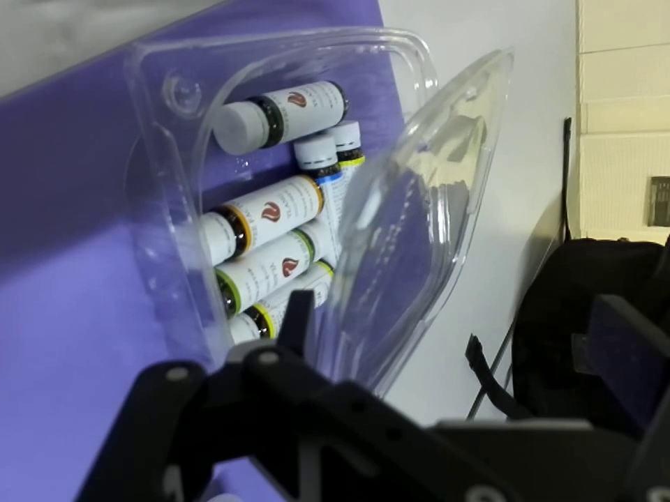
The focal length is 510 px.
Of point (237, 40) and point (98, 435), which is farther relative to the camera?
point (237, 40)

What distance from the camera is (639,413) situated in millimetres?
128

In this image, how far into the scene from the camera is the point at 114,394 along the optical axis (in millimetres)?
209

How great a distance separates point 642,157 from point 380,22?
14.637ft

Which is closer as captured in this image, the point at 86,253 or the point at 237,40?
the point at 86,253

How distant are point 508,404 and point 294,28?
1.770ft

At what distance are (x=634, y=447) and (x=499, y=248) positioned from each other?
1.829ft

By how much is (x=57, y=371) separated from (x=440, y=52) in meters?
0.371

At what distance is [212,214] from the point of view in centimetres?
22.0

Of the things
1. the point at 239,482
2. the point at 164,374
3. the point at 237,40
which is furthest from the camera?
the point at 239,482

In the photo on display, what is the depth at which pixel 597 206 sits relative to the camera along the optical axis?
438.7 cm

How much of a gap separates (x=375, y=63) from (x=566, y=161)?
674 millimetres

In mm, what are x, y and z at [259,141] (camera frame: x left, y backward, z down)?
(33, -228, -48)

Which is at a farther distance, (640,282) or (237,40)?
(640,282)

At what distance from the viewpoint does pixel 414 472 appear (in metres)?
0.073

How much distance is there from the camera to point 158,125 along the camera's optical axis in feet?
0.692

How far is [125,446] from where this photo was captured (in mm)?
89

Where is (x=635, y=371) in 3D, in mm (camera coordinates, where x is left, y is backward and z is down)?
(-79, -131, 32)

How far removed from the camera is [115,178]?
20.1 cm

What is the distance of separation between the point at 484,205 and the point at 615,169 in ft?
13.981

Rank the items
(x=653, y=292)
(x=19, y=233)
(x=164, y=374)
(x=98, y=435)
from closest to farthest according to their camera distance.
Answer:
(x=164, y=374) < (x=19, y=233) < (x=98, y=435) < (x=653, y=292)

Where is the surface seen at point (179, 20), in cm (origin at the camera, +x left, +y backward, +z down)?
(6.4, -21.8, -9.6)

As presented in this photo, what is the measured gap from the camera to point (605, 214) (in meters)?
4.389
